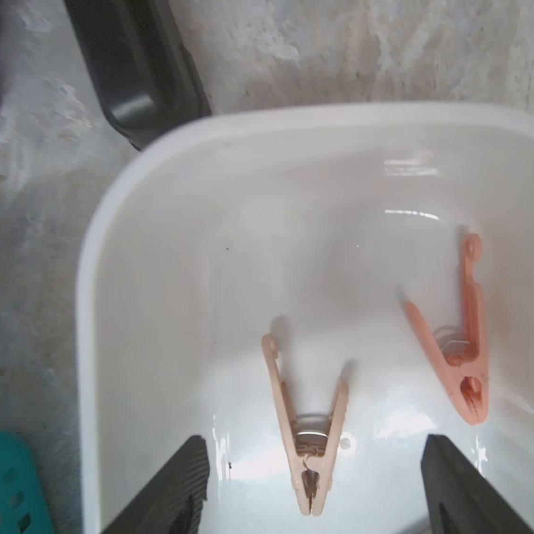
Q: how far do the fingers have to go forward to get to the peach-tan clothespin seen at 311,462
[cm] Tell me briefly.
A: 3.4 cm along the approach axis.
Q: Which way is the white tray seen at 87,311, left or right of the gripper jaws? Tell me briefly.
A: Hmm, left.
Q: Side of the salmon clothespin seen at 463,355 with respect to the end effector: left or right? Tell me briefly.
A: The answer is right.
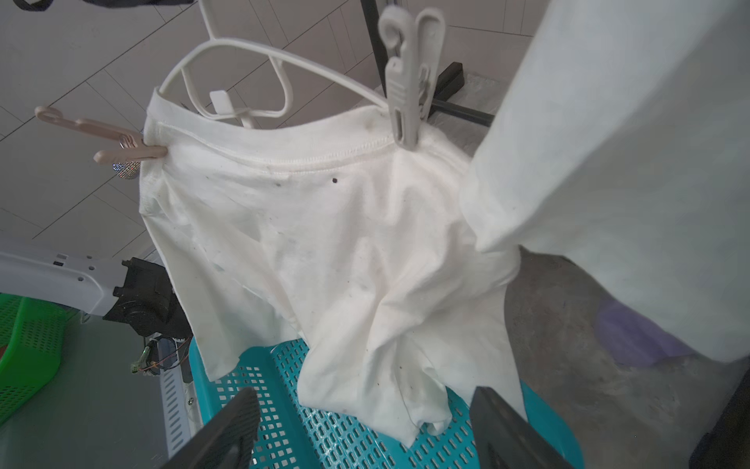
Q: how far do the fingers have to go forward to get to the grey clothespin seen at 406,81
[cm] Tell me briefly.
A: 8.3 cm along the approach axis.
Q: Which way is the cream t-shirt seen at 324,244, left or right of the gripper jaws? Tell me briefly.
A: Hmm, left.
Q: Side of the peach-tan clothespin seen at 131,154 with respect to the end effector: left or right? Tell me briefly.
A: The answer is left.
